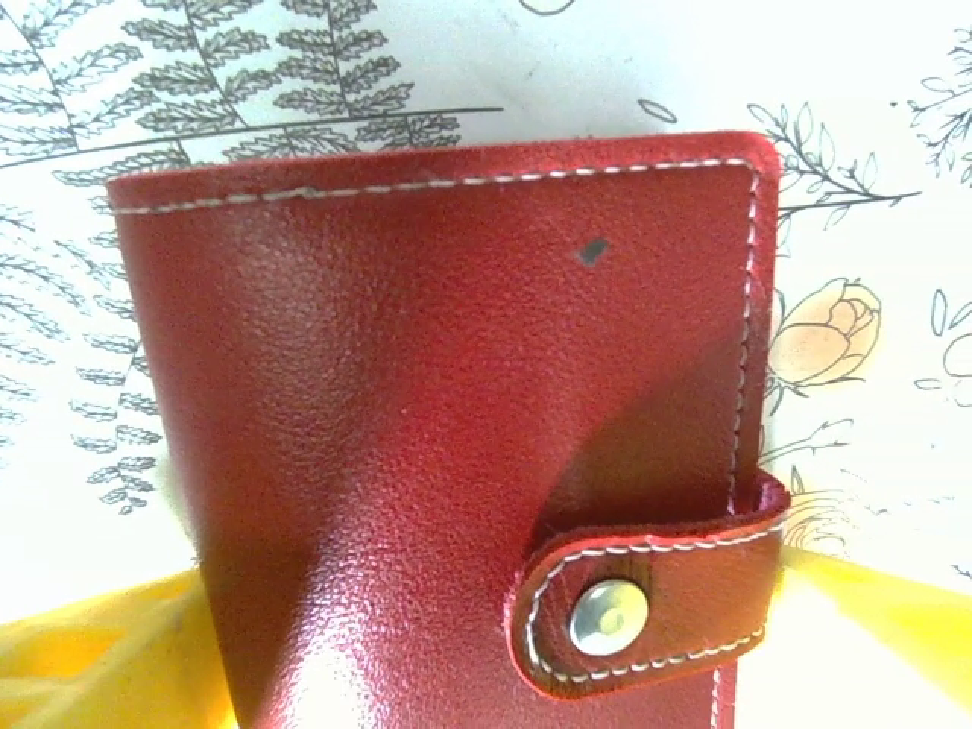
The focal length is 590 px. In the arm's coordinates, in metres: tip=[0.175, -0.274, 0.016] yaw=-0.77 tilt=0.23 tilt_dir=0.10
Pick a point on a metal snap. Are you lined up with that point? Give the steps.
Metal snap: pixel (608, 617)
Spot straight below the gripper: (502, 581)
Error right in the image: about 0.009 m
Error up in the image: about 0.011 m (measured in the arm's xy plane; from this camera angle, the point appears below the landing spot)
Image right, in the arm's axes = (cos(yaw), sin(yaw)) = (cos(-0.77), sin(-0.77)) = (0.718, -0.696)
Image up, in the arm's axes = (-sin(yaw), cos(yaw)) = (0.696, 0.718)
Move = error right * image right + error up * image up = 0.009 * (0.718, -0.696) + 0.011 * (0.696, 0.718) = (0.014, 0.002) m
New position = tip + move = (0.175, -0.274) + (0.014, 0.002) = (0.189, -0.272) m
Distance to move = sqrt(0.014^2 + 0.002^2) = 0.014 m
Lined up (within 0.02 m)? 0.014 < 0.02, so yes
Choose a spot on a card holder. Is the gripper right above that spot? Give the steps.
Card holder: pixel (456, 410)
Spot straight below the gripper: (502, 581)
Error right in the image: about -0.008 m
Error up in the image: about 0.037 m
Image right, in the arm's axes = (cos(yaw), sin(yaw)) = (cos(-0.77), sin(-0.77)) = (0.718, -0.696)
Image up, in the arm's axes = (-sin(yaw), cos(yaw)) = (0.696, 0.718)
Move = error right * image right + error up * image up = -0.008 * (0.718, -0.696) + 0.037 * (0.696, 0.718) = (0.020, 0.032) m
New position = tip + move = (0.175, -0.274) + (0.020, 0.032) = (0.195, -0.242) m
Distance to move = sqrt(0.020^2 + 0.032^2) = 0.038 m
Lined up (within 0.02 m)? 0.038 >= 0.02, so no
